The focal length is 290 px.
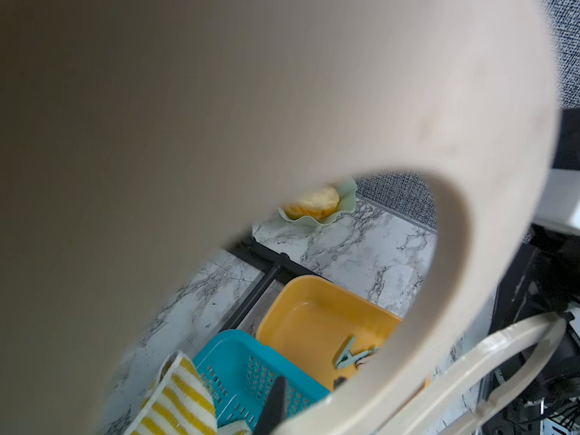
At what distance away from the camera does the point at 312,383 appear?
32.1 cm

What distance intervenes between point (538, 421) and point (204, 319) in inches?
20.65

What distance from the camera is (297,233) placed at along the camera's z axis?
625 mm

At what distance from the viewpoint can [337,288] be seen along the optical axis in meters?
0.47

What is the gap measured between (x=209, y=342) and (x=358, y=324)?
0.819 feet

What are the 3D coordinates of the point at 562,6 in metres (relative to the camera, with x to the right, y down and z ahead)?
(0.407, -0.295, 0.417)

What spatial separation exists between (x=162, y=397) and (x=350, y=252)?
0.41 metres

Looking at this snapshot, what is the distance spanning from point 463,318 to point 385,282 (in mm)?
521

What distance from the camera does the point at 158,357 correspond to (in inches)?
17.27

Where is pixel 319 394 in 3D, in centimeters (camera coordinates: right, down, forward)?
(3.3, 18.3, 31.0)

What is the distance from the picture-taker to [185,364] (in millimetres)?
298

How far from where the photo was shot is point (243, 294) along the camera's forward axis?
51.7 cm

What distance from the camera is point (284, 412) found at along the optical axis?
0.243ft

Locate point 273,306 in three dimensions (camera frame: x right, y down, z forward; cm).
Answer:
(-2.4, 12.8, 43.8)

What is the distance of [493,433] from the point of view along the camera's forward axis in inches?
14.95

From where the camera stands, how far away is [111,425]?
1.242 ft

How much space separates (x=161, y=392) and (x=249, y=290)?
24.3cm
